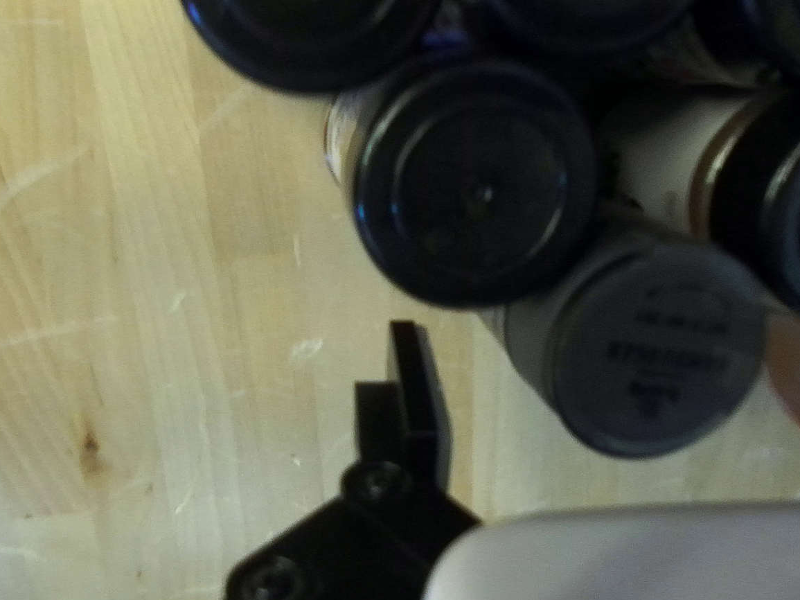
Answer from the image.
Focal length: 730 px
<question>What's the distance to the grey-lidded jar from the camera position?
A. 135 millimetres B. 244 millimetres C. 74 millimetres D. 41 millimetres</question>
<answer>A.</answer>
<question>In the real world, how wide is the grey-lidded jar?
A. 9 millimetres B. 85 millimetres C. 41 millimetres D. 19 millimetres</question>
<answer>C.</answer>
<question>Work out how far the black-capped jars is from the camera's viewpoint.
A. 265 millimetres B. 124 millimetres</question>
<answer>B.</answer>
